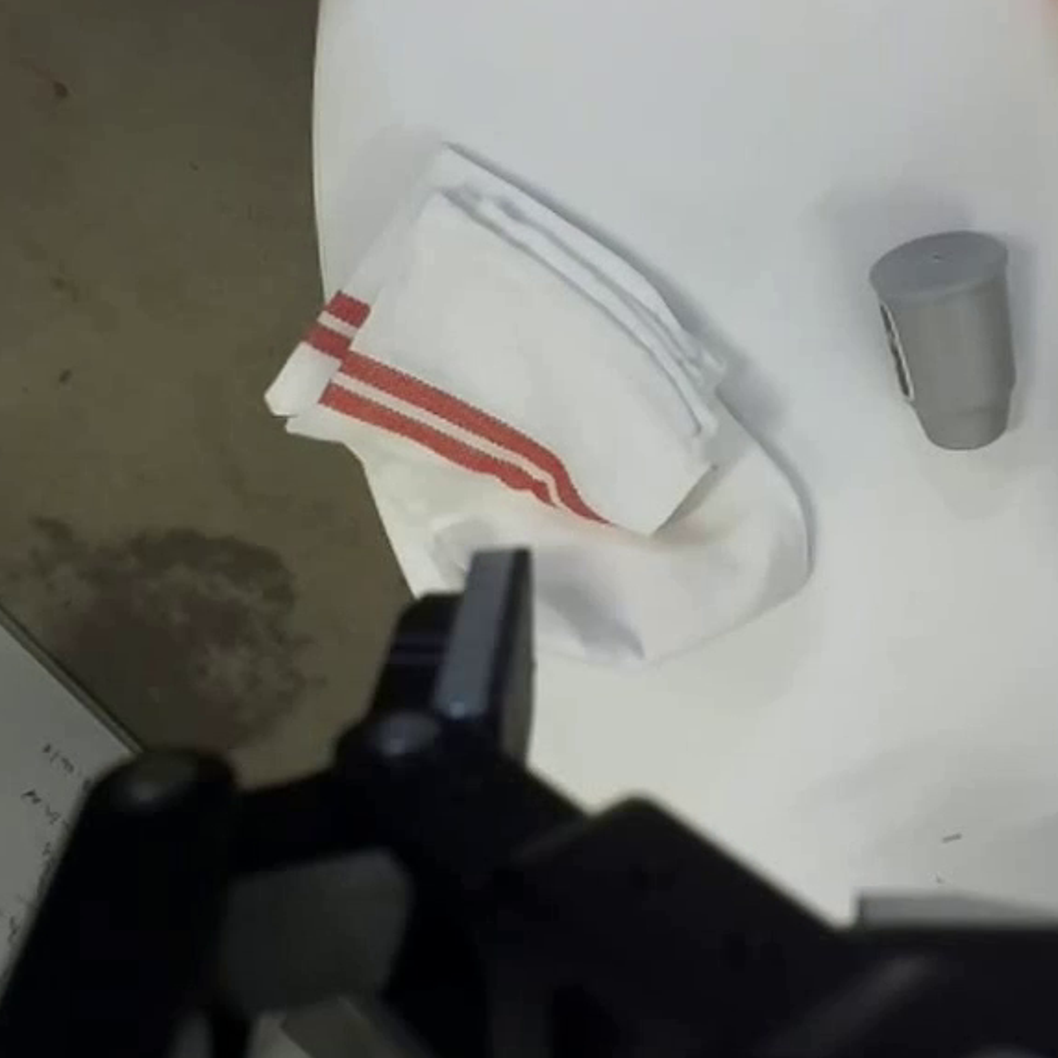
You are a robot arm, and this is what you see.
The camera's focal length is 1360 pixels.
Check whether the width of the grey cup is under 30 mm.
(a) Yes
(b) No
(b)
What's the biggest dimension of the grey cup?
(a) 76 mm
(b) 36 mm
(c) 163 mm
(a)
